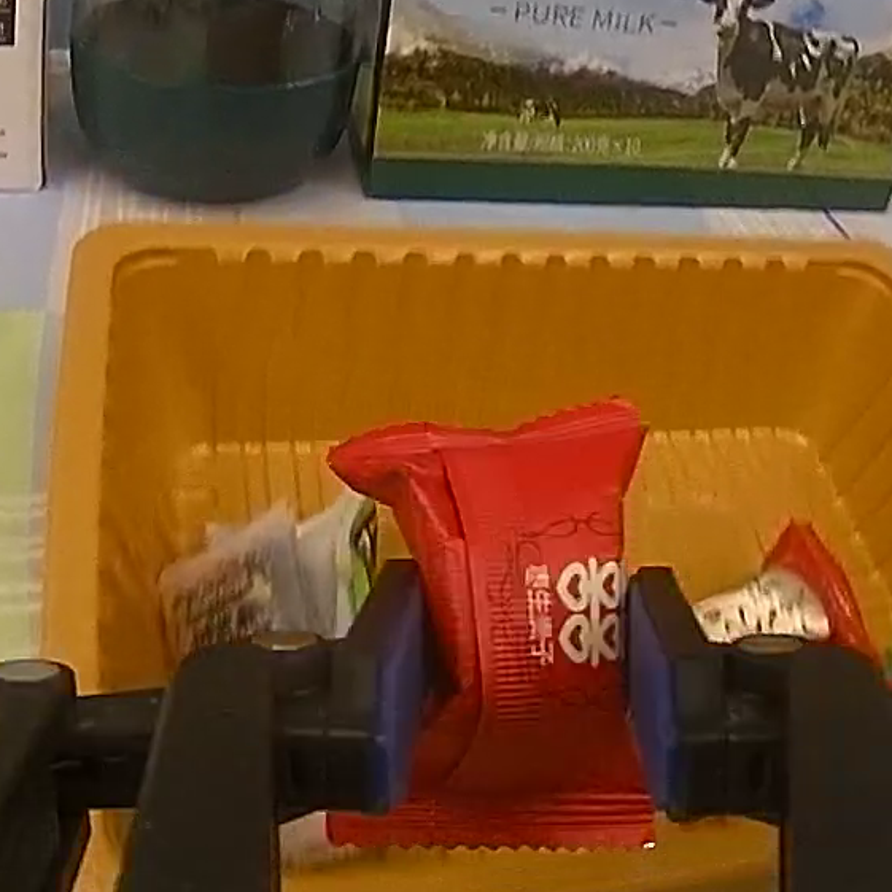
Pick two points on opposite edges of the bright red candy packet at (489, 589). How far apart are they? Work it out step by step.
Real size ~ 5.6 cm
Opposite edges: (489, 431), (489, 845)
Apparent size = 845 - 431 = 414 px
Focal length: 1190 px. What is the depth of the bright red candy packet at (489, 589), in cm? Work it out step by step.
Distance from the camera = focal length * real size / apparent size = 1190 * 5.6 / 414 = 16.1 cm
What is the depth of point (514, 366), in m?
0.380
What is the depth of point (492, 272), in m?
0.363
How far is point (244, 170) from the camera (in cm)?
48.8
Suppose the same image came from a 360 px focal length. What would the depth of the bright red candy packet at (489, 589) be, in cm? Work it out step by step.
Distance from the camera = focal length * real size / apparent size = 360 * 5.6 / 414 = 4.9 cm
